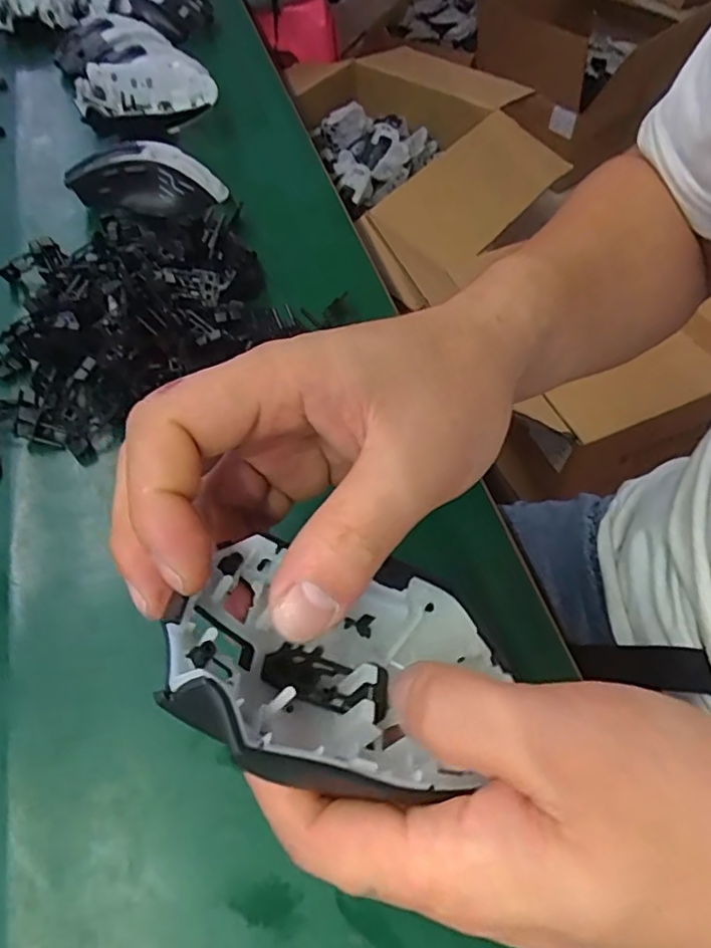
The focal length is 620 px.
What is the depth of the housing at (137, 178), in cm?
46.5
